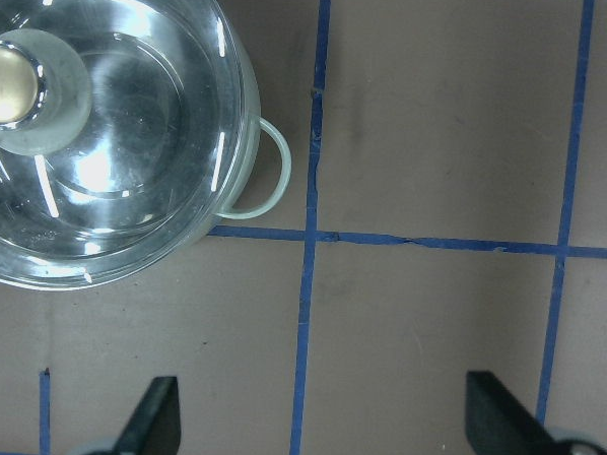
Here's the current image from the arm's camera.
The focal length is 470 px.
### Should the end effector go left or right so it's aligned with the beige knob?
left

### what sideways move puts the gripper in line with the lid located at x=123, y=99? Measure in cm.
13.8 to the left

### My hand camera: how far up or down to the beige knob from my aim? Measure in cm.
11.5 up

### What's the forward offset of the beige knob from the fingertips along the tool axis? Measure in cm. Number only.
8.7

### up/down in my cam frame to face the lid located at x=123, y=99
up

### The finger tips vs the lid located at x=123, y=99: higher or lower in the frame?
lower

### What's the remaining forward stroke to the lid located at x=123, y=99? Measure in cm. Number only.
22.4

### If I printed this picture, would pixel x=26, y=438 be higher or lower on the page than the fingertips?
lower

